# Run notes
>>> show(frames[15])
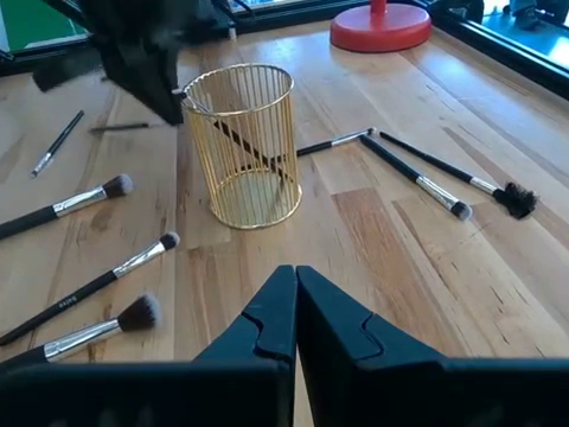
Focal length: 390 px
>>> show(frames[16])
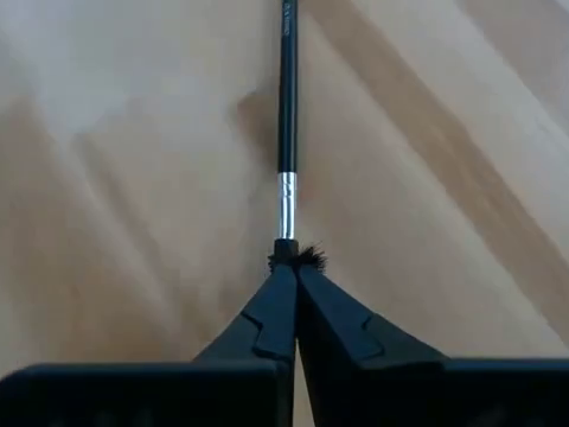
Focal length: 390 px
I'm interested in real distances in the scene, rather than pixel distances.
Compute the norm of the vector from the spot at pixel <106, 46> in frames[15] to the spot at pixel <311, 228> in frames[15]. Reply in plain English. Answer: It comes to 231 millimeters.
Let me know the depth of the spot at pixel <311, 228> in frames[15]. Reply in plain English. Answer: I'd say 305 millimeters.
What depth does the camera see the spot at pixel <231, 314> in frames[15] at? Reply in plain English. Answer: Around 250 millimeters.
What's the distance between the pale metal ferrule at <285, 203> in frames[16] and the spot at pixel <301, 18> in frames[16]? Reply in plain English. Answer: About 67 millimeters.
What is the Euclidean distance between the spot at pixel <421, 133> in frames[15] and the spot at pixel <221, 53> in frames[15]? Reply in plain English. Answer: They're about 382 millimeters apart.
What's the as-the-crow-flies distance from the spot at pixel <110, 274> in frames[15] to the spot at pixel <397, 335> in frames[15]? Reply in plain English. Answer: That's roughly 255 millimeters.
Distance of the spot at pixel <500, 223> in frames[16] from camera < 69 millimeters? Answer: no
